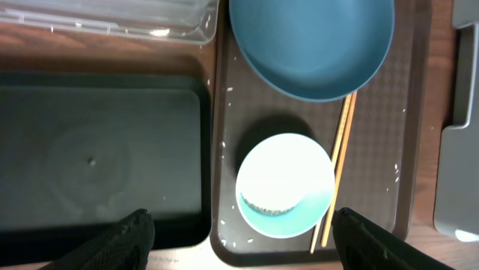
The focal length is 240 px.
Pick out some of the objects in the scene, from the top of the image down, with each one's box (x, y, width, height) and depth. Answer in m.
1. brown tray: [211, 0, 220, 266], 0.356 m
2. clear plastic container: [0, 0, 219, 44], 0.286 m
3. blue bowl: [230, 0, 164, 101], 0.319 m
4. black baking pan: [0, 73, 211, 193], 0.272 m
5. wooden chopstick: [310, 92, 47, 162], 0.341 m
6. blue bowl: [236, 134, 99, 104], 0.313 m

